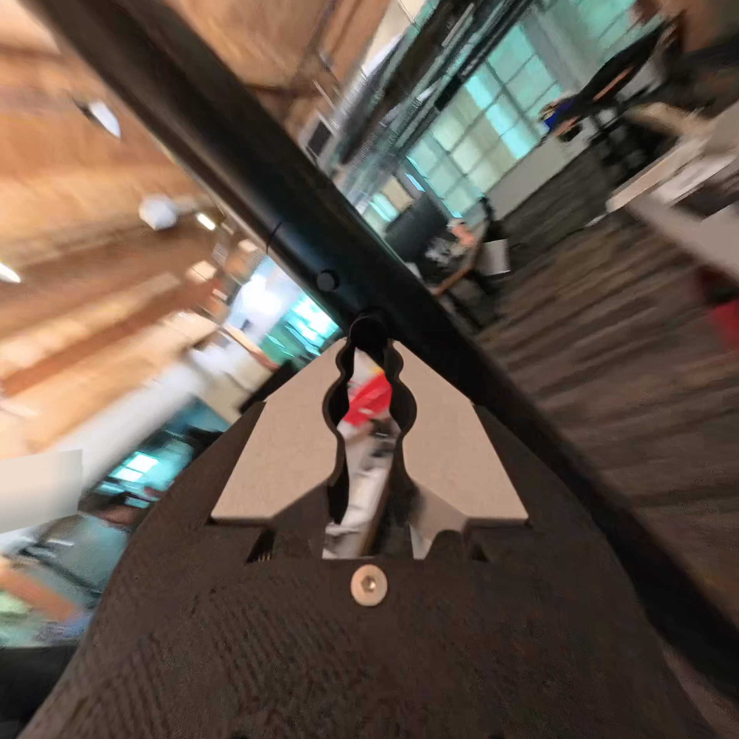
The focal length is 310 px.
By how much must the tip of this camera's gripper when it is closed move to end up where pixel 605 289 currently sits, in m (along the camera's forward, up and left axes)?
(2.177, 0.589, -1.772)

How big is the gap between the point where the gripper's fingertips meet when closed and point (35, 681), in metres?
0.567

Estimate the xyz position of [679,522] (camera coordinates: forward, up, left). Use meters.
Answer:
(1.029, -0.508, -1.027)

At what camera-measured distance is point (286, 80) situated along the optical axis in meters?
2.867

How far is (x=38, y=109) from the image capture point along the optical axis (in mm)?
1956

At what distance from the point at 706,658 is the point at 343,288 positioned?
323 mm

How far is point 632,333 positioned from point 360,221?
7.389ft

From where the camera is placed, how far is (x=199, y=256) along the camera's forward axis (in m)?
4.389

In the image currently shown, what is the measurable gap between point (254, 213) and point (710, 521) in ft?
4.917

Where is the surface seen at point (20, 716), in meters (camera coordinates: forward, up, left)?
(0.331, -0.371, 0.372)

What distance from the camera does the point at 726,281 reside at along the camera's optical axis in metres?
1.169

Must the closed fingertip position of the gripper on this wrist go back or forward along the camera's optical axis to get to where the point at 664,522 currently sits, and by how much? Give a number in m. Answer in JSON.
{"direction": "forward", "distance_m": 0.902}

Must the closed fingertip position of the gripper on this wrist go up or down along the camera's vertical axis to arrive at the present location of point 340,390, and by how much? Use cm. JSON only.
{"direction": "down", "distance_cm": 2.1}

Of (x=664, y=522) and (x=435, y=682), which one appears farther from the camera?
(x=664, y=522)

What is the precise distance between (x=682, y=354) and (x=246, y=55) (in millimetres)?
3589

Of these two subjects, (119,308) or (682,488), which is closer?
(682,488)

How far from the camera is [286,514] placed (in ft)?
0.211

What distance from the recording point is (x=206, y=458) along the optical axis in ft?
0.248

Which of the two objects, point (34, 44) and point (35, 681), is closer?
point (35, 681)

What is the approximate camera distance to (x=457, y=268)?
11.213 ft

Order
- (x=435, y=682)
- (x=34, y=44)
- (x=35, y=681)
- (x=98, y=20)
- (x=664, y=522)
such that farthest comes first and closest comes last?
(x=34, y=44)
(x=664, y=522)
(x=35, y=681)
(x=98, y=20)
(x=435, y=682)

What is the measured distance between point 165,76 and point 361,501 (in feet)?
3.959

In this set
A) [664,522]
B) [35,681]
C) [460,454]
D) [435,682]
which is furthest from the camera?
[664,522]

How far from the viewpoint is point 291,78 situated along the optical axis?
9.577ft

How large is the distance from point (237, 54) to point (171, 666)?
350.8 centimetres

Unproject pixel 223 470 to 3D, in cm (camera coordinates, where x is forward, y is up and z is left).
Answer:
(7.3, -2.4, 3.4)

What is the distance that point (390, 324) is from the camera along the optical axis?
15.0 centimetres
